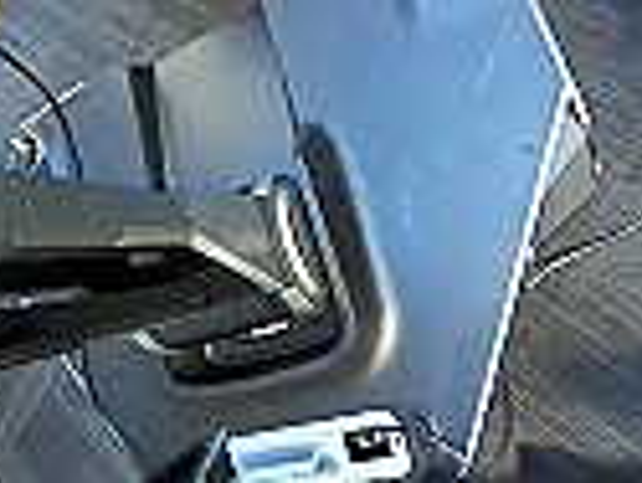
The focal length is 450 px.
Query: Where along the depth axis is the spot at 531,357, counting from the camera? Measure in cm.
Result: Looks like 64.2 centimetres.
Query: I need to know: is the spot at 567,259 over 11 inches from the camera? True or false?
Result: True
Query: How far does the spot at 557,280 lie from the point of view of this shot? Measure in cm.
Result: Somewhere near 63.0 centimetres.
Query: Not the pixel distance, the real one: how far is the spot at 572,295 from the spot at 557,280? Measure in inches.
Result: Roughly 1.1 inches in a straight line.
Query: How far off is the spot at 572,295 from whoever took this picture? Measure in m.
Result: 0.625 metres.
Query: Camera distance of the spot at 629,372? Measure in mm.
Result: Depth: 604 millimetres.
